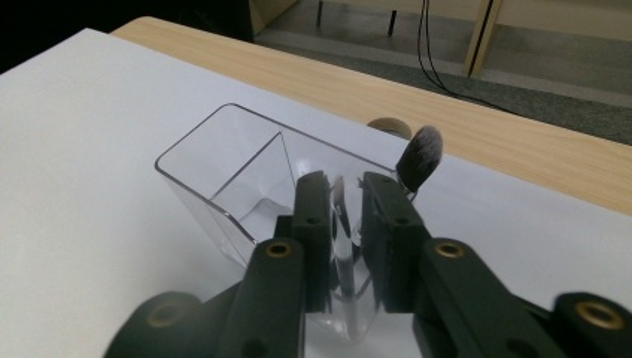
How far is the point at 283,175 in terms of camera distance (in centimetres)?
21.0

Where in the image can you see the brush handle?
[342, 217]

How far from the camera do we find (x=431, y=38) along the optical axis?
1605mm

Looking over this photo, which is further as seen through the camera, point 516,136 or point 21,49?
point 21,49

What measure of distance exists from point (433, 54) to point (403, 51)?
140 mm

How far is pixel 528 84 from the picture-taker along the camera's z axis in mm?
1340

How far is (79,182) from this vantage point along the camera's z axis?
0.314 meters

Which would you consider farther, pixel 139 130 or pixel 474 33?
pixel 474 33

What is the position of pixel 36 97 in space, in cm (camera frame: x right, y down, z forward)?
(-36.5, -10.5, 42.0)

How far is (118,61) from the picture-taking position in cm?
45.5

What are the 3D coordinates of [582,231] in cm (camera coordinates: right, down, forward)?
(18.9, 3.8, 22.8)

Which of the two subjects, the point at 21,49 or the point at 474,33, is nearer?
the point at 21,49

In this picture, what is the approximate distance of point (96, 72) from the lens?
1.458 ft

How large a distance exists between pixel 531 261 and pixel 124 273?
0.296 m

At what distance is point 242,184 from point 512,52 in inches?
66.80

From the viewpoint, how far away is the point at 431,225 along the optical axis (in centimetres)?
24.4

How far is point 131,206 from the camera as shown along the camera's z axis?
0.288 meters

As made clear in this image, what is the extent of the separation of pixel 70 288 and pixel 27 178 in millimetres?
158
